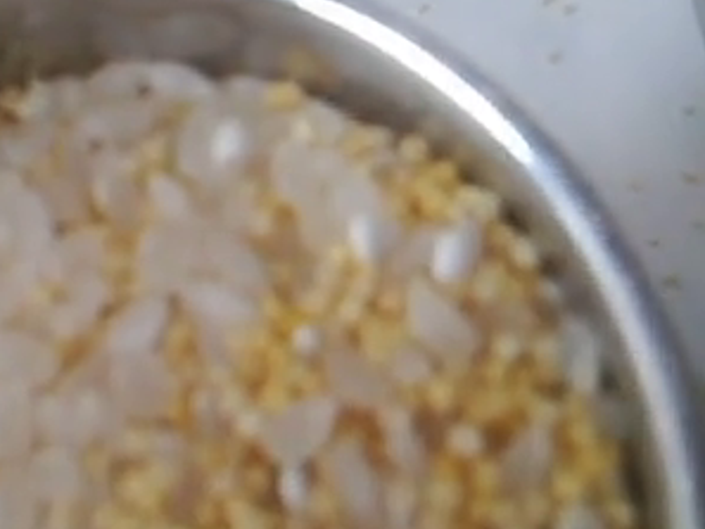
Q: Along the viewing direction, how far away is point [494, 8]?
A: 17.6 centimeters.
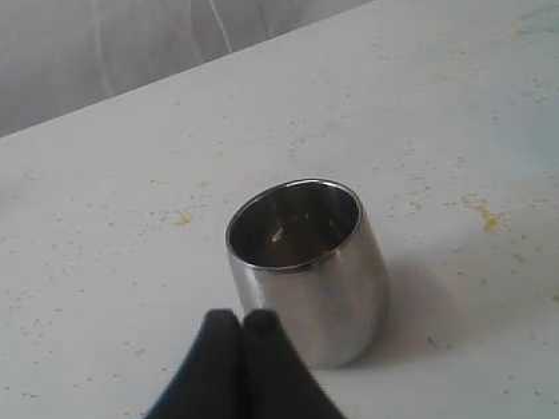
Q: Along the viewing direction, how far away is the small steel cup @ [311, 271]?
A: 28.9 centimeters.
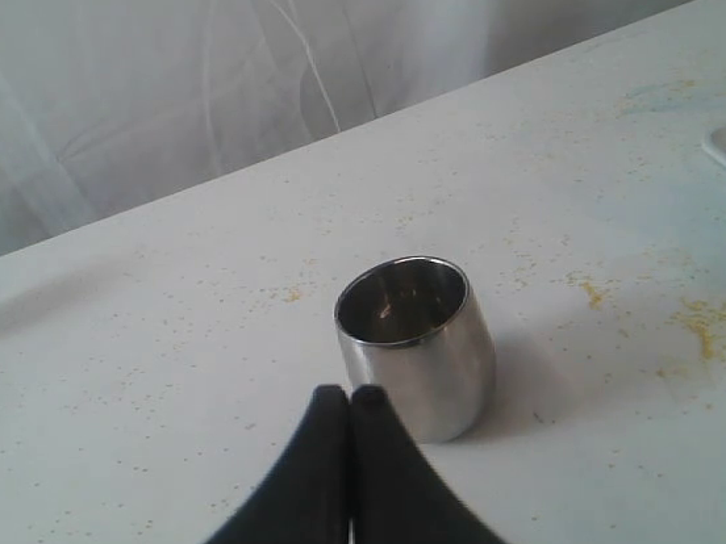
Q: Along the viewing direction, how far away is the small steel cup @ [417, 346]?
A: 28.9 centimeters.
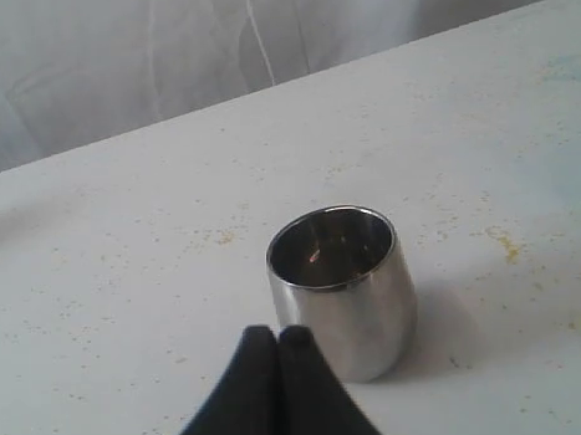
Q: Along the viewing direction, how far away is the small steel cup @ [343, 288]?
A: 28.7 centimeters.
